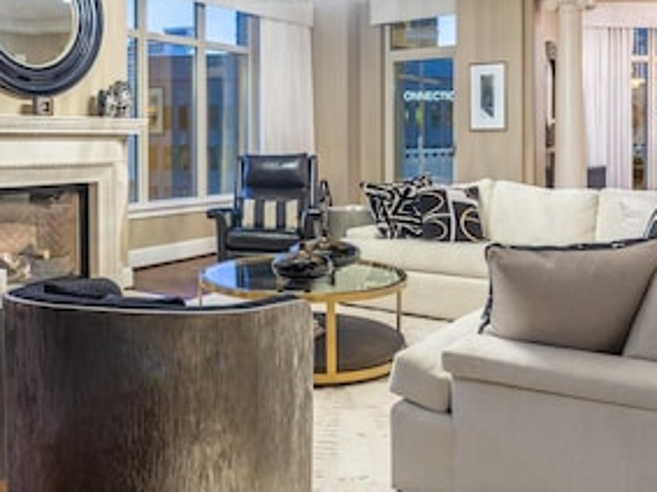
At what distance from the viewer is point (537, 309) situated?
2.30 m

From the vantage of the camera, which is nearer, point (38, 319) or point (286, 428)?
point (38, 319)

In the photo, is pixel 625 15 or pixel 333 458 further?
pixel 625 15

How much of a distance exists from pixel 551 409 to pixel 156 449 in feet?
3.66

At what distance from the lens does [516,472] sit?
228cm

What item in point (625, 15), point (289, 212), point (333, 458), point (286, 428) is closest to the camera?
point (286, 428)

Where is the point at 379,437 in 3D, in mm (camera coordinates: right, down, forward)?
(179, 720, 2972)

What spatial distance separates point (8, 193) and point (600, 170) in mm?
7059

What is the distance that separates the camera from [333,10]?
820cm

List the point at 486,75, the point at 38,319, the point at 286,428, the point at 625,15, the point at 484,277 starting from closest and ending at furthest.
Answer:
the point at 38,319 < the point at 286,428 < the point at 484,277 < the point at 486,75 < the point at 625,15

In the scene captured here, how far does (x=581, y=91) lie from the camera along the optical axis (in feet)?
23.7

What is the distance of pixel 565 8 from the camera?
700 centimetres

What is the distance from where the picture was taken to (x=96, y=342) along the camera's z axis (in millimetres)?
1696

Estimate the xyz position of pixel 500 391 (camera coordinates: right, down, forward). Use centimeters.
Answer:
(48, 41, 227)

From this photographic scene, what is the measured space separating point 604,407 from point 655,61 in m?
8.59

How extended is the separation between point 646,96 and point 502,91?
3458mm

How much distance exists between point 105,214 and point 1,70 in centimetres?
129

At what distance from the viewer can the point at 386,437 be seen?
117 inches

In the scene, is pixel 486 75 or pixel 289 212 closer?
pixel 289 212

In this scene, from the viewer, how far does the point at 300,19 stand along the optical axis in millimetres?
8052

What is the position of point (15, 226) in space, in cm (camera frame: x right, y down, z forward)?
(-210, -13, 473)

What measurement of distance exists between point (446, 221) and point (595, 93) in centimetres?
534

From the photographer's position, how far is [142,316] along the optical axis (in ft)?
5.58
